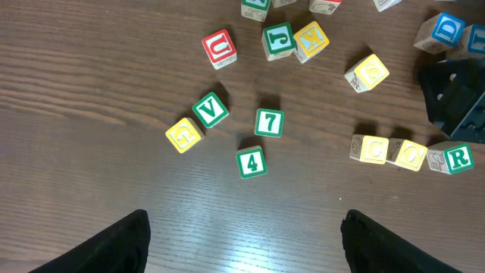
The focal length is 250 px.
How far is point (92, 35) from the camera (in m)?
0.300
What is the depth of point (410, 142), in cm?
27.8
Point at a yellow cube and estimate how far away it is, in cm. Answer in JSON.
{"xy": [184, 135], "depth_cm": 27.7}
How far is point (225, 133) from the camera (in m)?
0.307
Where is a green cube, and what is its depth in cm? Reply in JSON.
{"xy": [270, 117], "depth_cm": 27.5}
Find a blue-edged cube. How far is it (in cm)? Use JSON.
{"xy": [440, 32], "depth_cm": 27.2}
